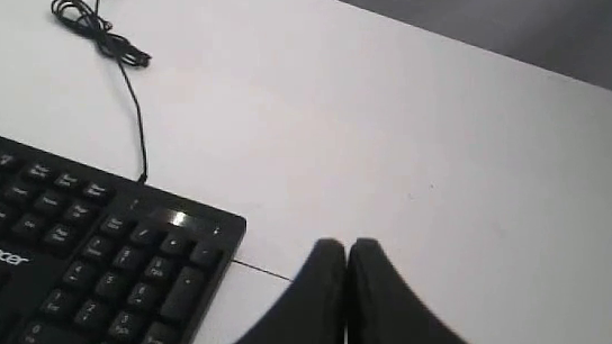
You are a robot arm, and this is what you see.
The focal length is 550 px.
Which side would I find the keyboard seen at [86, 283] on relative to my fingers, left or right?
left
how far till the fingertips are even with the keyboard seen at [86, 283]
0.17 m
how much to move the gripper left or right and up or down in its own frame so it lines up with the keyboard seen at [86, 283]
0.14 m left; 0.10 m down
